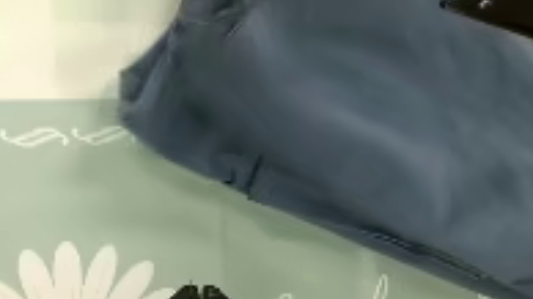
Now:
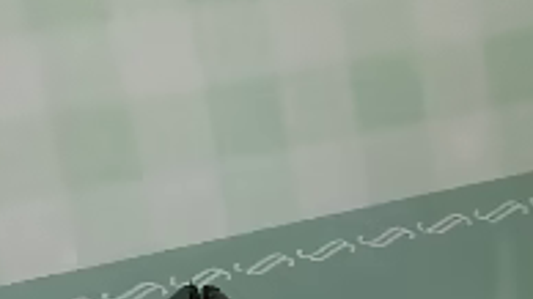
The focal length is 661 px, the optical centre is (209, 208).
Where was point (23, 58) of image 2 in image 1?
out of view
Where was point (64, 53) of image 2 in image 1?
out of view
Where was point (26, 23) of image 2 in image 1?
out of view
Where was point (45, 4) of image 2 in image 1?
out of view
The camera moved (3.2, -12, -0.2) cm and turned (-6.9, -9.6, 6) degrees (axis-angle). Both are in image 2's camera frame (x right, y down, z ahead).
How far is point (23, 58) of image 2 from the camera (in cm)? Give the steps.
Same point in image 1: out of view, so can't triangulate
Depth by eye ≈ 32.3 cm
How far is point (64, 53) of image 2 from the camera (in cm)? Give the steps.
Same point in image 1: out of view, so can't triangulate
Depth by eye ≈ 32.6 cm
